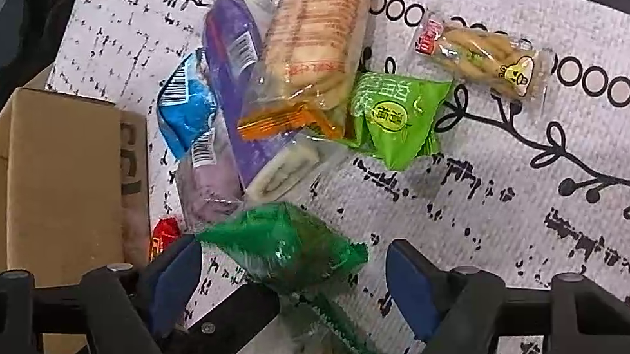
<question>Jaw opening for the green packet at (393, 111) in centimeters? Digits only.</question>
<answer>3.2</answer>
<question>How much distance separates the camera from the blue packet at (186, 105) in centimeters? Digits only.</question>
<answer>26.8</answer>
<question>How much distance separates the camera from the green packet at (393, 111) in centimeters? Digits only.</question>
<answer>17.4</answer>
